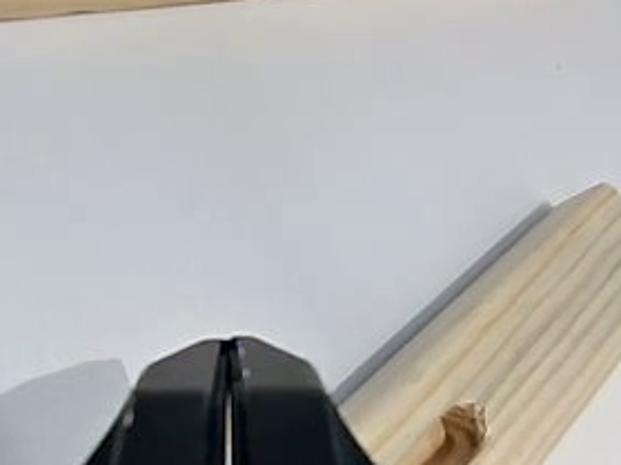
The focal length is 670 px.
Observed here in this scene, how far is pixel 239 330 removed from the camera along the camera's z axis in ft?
0.478

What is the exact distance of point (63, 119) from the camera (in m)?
0.146

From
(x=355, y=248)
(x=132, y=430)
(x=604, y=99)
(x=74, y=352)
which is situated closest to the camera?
(x=132, y=430)

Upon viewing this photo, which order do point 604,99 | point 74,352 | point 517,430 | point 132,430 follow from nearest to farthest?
point 132,430 → point 74,352 → point 517,430 → point 604,99

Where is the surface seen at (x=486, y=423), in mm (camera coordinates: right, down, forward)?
(37, 41, 144)

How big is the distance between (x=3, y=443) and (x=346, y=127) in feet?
0.388

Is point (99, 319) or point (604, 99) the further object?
point (604, 99)

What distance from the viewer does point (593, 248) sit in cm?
18.6

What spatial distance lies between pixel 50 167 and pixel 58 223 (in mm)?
13

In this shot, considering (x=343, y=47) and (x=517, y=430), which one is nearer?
(x=517, y=430)

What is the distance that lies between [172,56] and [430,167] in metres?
0.077

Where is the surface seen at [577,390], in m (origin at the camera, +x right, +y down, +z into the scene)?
(0.061, 0.037, 0.162)

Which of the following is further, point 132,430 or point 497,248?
point 497,248

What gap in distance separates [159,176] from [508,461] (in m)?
0.098

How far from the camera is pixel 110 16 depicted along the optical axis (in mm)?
163

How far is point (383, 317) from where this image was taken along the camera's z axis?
0.551 ft

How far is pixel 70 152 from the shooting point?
0.143m

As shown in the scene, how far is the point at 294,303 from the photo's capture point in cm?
15.6

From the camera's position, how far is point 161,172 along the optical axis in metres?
0.153

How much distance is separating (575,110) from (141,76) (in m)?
0.153

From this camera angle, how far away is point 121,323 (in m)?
0.133

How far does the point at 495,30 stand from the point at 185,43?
11.5cm

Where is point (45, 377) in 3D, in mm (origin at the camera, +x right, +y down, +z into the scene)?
(-50, 27, 121)
